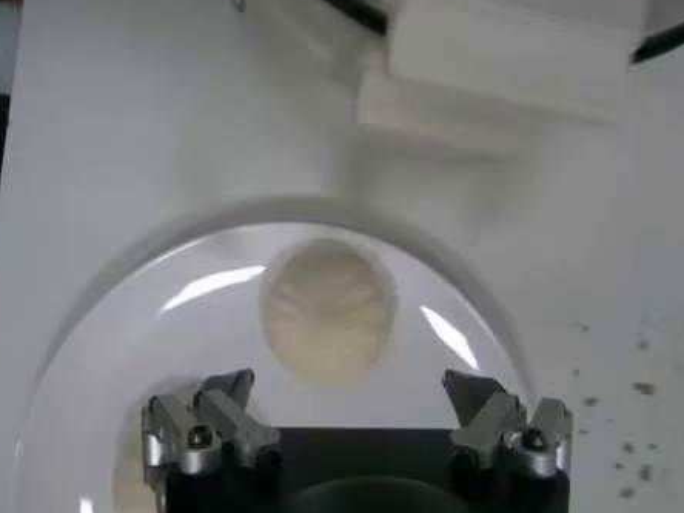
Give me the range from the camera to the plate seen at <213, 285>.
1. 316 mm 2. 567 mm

1

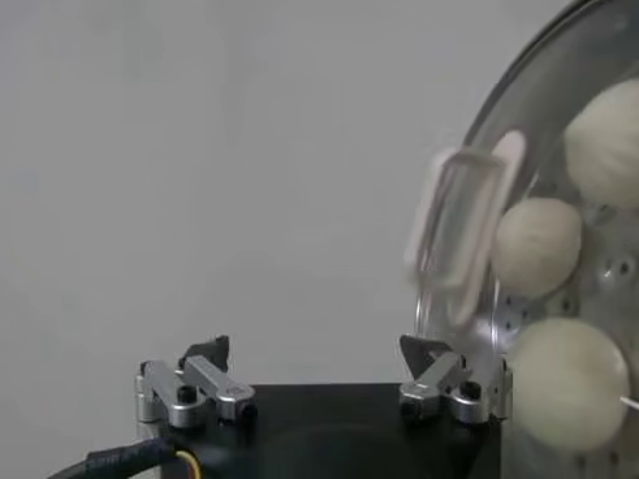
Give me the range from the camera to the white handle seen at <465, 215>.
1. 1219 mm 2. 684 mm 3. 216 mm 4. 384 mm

4

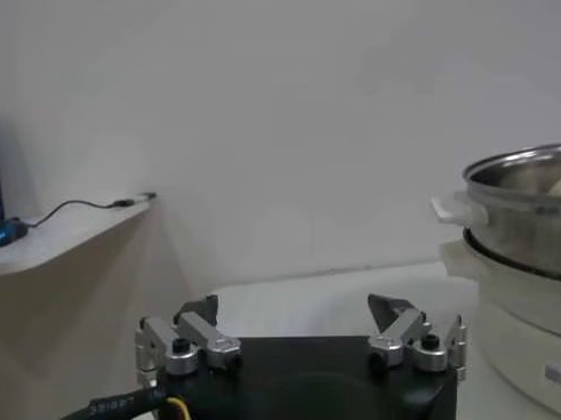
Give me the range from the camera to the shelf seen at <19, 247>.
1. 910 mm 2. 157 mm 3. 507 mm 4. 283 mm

3

